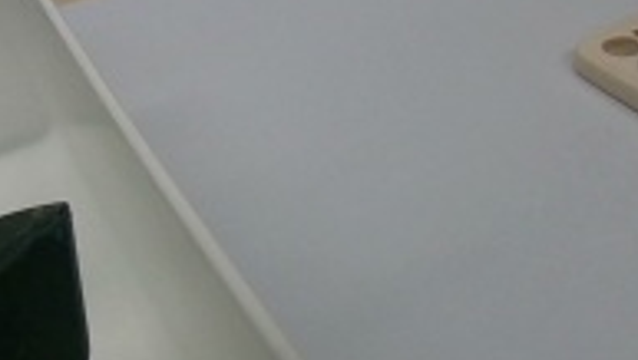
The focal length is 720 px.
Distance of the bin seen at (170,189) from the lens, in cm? ~14.8 centimetres.
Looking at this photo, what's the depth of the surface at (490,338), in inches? ~9.0 inches.
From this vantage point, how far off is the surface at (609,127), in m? ~0.304 metres.
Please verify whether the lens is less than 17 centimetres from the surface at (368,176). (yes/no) No.
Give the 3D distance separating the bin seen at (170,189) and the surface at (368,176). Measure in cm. ~14.9 centimetres.
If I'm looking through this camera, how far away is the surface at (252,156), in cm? ~30.2 centimetres.
